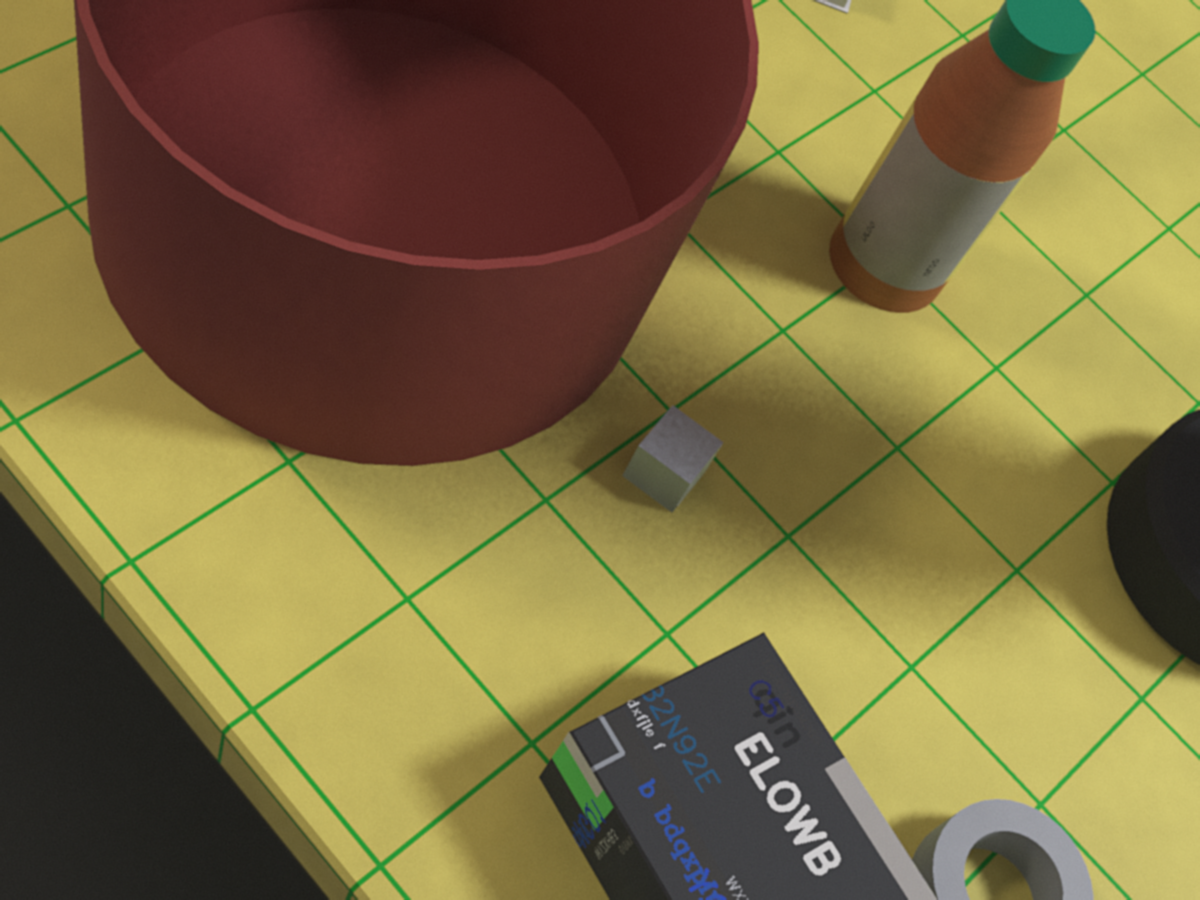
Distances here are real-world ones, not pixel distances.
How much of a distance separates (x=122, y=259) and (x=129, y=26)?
0.090m

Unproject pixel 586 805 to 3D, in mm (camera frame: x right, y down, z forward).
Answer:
(-4, 101, 475)

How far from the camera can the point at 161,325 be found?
512 mm

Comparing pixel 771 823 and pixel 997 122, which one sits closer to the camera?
pixel 771 823

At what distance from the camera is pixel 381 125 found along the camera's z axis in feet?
1.969

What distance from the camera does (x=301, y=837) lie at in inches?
19.00

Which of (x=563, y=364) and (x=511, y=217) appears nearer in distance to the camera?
(x=563, y=364)

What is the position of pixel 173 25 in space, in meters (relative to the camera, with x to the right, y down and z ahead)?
(-0.147, -0.146, 0.577)

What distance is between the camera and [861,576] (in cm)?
56.2

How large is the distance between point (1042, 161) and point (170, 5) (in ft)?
1.132

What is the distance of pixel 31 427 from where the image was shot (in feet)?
1.688

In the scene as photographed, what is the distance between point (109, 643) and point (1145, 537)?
0.957m

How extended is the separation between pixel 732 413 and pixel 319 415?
149mm

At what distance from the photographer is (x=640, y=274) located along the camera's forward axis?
0.493m

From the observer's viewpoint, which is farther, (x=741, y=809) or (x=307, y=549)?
(x=307, y=549)

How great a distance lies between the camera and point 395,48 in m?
0.619

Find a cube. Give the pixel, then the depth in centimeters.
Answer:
(672, 458), 54.2 centimeters

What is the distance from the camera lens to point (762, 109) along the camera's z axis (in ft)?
2.151
